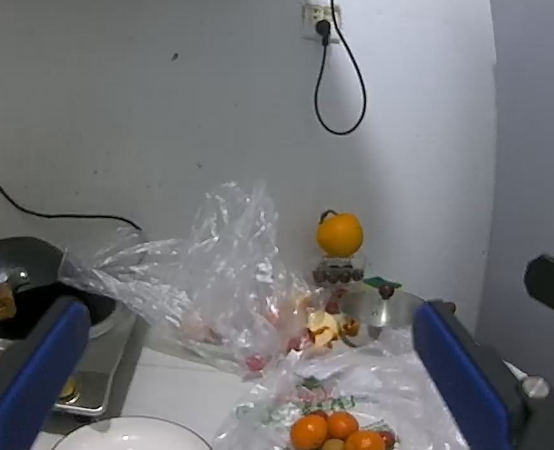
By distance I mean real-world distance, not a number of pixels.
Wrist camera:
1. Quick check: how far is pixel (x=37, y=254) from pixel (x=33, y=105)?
roughly 36 cm
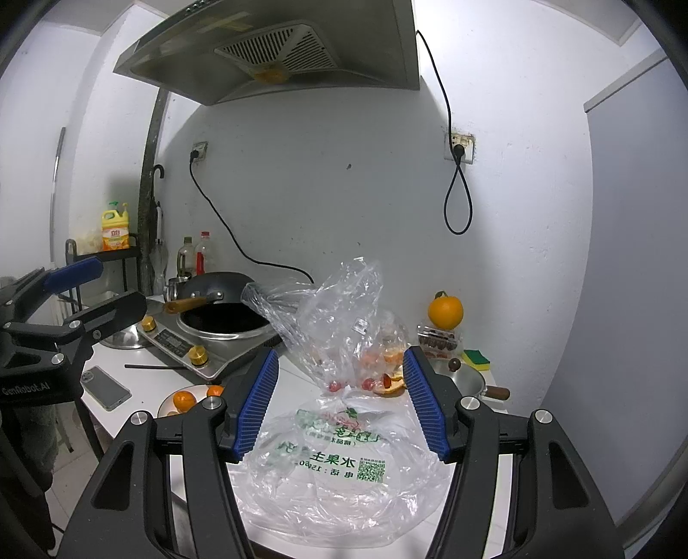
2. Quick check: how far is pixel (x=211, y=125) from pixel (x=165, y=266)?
roughly 69 cm
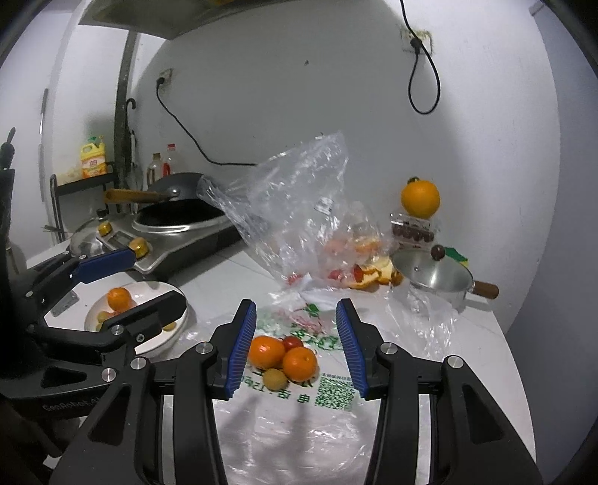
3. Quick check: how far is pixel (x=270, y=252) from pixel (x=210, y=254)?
roughly 16 cm
